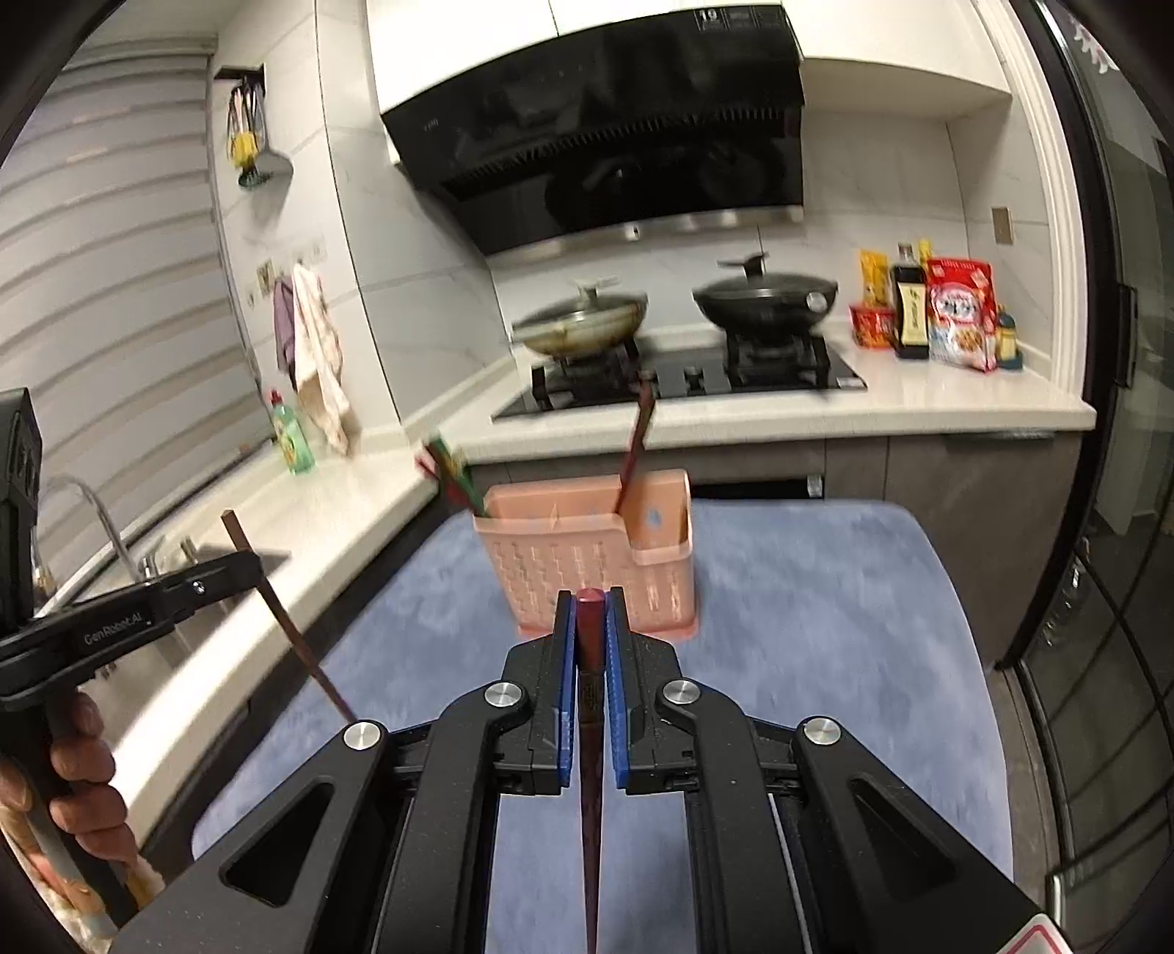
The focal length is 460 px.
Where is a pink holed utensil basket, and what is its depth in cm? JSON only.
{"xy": [552, 534], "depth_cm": 37.4}
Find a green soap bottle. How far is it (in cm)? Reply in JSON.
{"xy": [291, 442], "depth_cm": 95.8}
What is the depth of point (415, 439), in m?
0.931
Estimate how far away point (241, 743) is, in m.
0.360
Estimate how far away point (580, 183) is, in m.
0.935
